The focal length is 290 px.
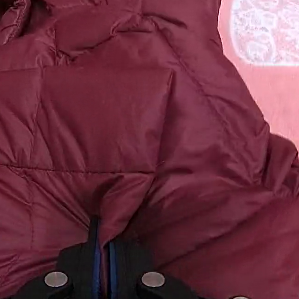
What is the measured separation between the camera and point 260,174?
11.4 centimetres

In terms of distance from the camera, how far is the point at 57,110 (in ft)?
0.427

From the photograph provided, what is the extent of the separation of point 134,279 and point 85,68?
0.352 ft

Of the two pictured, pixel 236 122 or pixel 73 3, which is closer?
pixel 236 122

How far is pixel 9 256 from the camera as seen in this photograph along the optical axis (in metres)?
0.103

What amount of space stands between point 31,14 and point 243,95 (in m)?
0.173

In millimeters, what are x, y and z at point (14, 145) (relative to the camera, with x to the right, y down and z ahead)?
(-64, -2, 126)

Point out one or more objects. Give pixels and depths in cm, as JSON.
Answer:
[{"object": "dark maroon quilted puffer jacket", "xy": [32, 146], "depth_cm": 12.5}]

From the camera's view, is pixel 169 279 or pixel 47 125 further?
pixel 47 125

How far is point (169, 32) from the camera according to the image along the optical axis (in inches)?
5.75

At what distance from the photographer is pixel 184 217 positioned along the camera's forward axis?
0.104 m

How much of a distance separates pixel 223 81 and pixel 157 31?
0.157 ft

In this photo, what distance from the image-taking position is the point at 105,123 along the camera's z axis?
0.400 feet

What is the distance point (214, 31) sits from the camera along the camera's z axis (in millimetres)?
156

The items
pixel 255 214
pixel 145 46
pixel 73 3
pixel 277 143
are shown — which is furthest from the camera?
pixel 73 3

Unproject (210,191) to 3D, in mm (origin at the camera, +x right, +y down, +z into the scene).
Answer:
(24, 16, 107)

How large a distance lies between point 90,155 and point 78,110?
24 millimetres

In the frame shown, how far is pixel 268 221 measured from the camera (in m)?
0.099
